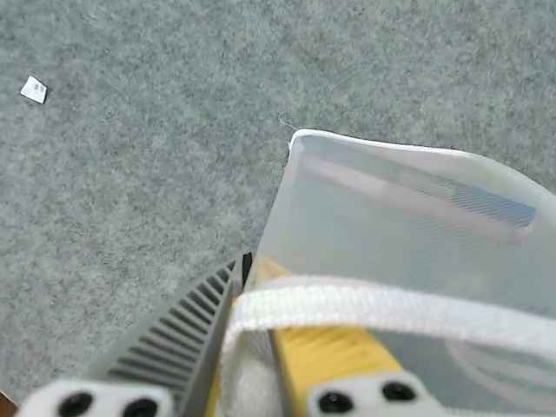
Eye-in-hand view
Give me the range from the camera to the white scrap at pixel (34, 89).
Roughly 24.4 cm from the viewpoint.
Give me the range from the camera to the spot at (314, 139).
Roughly 24.6 cm from the viewpoint.
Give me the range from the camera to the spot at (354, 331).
Roughly 6.7 cm from the viewpoint.
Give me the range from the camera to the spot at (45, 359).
Roughly 26.5 cm from the viewpoint.
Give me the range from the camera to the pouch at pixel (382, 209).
Roughly 19.4 cm from the viewpoint.
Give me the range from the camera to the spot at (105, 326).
Roughly 26.7 cm from the viewpoint.
